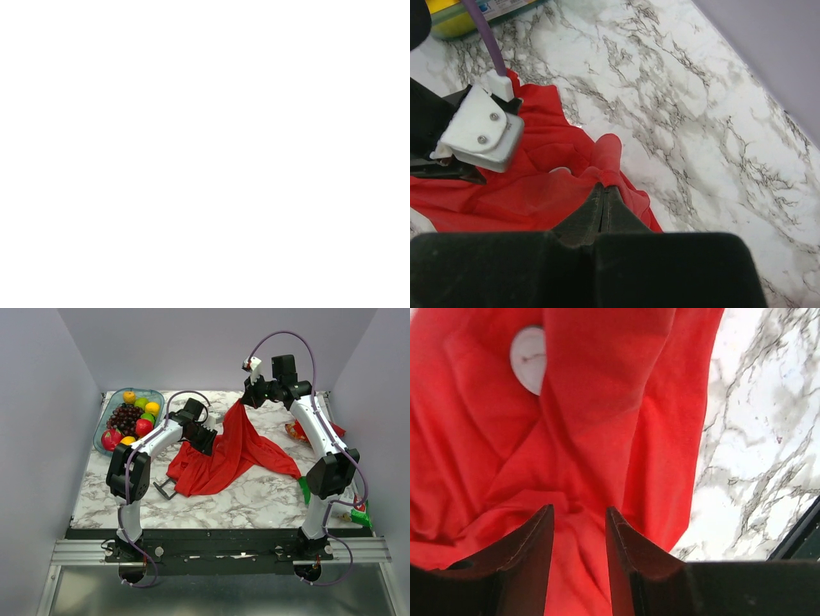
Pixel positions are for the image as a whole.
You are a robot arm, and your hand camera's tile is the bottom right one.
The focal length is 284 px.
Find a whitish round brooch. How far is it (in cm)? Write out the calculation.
Location: (529, 359)
Opposite edges: (525, 327), (531, 392)
Size in pixels = √((531 - 525)² + (392 - 327)²) = 65 px
Physical size ≈ 3.9 cm
Depth = focal length · physical size / size in pixels = 284 · 3.9 / 65 = 17.0 cm
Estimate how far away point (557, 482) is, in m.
0.204
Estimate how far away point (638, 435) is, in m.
0.224
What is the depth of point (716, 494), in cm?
29.1
